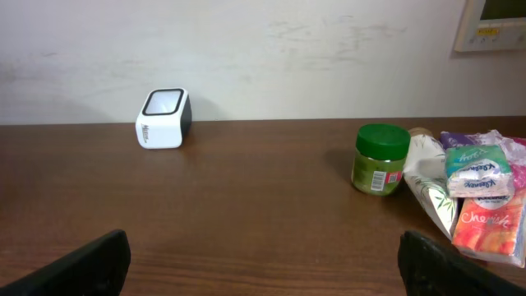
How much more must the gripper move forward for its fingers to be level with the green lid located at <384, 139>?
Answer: 240mm
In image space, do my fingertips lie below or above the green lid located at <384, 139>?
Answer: below
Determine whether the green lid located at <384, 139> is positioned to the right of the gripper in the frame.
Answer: yes
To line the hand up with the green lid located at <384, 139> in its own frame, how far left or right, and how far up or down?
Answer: right: 155mm, down: 60mm
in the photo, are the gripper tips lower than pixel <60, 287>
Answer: no
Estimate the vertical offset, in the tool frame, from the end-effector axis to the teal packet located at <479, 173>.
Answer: down: 66mm
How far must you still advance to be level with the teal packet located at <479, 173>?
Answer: 167mm
